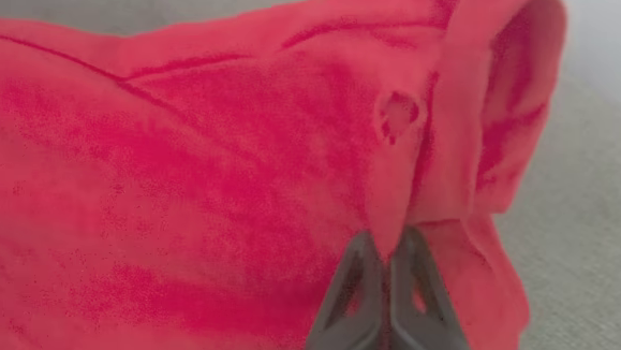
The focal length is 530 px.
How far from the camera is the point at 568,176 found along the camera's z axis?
0.233 metres

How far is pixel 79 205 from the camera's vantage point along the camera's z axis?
202mm

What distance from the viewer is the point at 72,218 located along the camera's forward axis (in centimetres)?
20.4

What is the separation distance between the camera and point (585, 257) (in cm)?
22.3

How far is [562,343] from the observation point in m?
0.214

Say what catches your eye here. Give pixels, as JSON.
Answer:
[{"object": "rolled red hem", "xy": [488, 79]}]

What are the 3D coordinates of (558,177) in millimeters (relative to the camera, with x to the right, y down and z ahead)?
(114, 1, 233)

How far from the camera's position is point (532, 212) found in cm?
22.8

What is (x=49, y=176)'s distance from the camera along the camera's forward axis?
0.204 metres

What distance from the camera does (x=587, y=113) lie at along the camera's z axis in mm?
243
